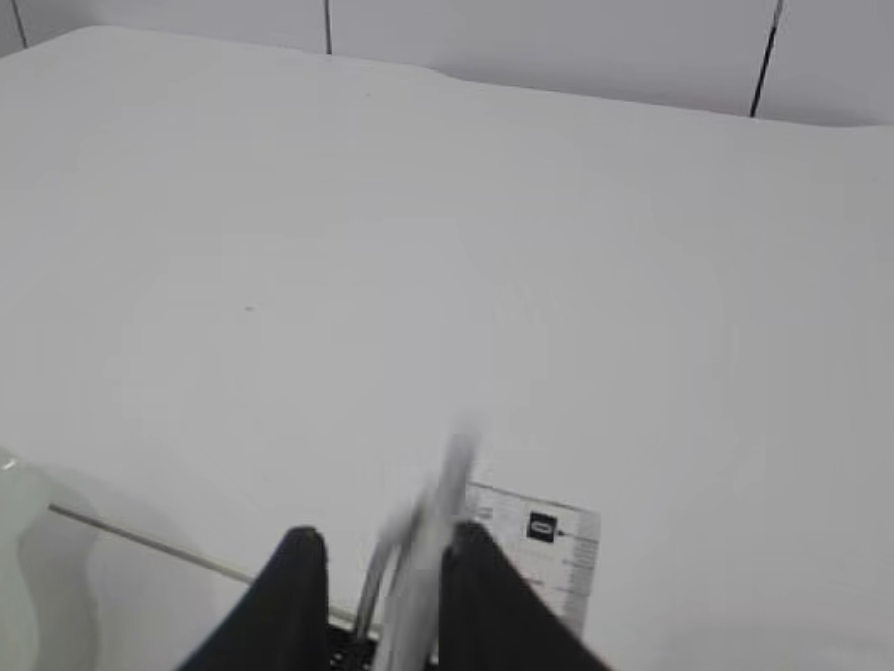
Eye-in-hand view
Say the move that gets the fingers lined up with the ruler near (534, 549). No need to be exact. Reply in plain English.
=> The gripper is lined up with the ruler near (534, 549) once it moves 0.03 meters to the right and 0.02 meters down.
How far must you still advance to be level with the ruler near (534, 549)? No need to be exact. Reply in plain English.
=> Looking down the gripper's axis, the fingertips are behind the ruler near (534, 549) by 0.03 meters.
